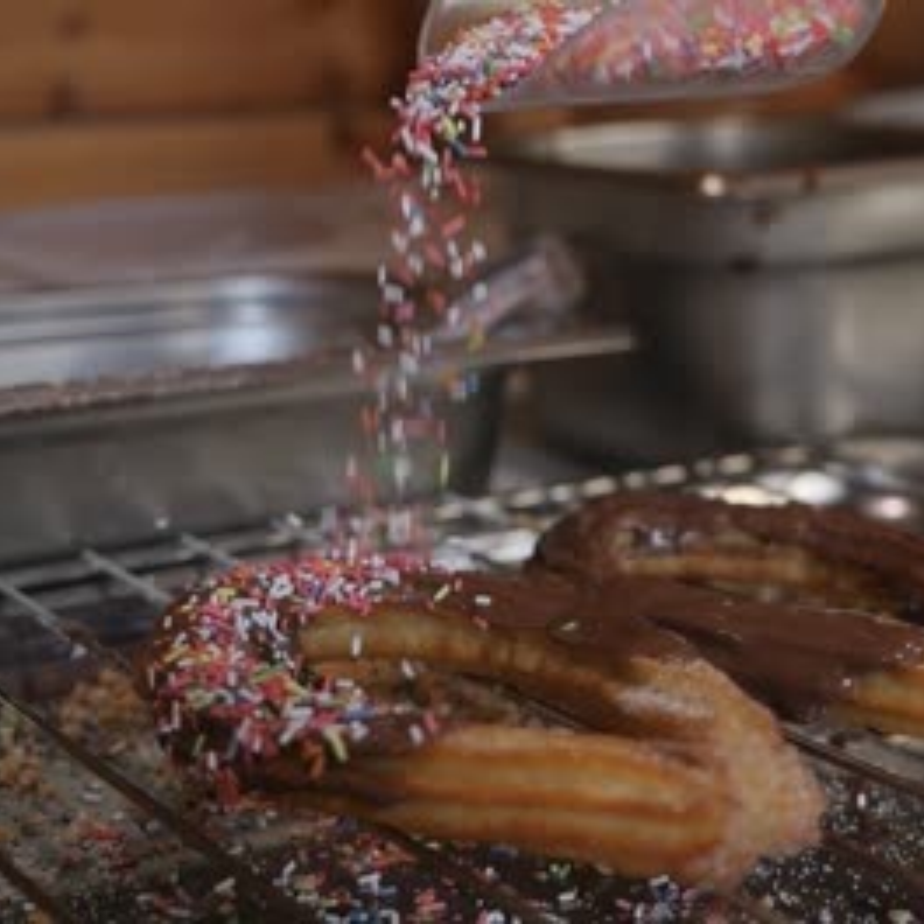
From the viewpoint of this photo, the glazed churro loop near (456, 757) is 57.1 cm away.
The depth of the point at (197, 733) is 58.5 cm.
distance from the glazed churro loop near (456, 757) to the point at (309, 379) is roughly 19.8 cm
